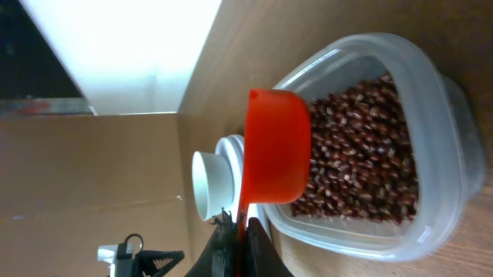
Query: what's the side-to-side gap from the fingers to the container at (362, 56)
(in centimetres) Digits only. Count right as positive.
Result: +6
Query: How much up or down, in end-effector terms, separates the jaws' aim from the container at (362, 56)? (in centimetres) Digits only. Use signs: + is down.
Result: -6
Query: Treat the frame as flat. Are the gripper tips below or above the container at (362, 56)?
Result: below
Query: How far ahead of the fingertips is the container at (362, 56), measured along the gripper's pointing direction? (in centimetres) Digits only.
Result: 7
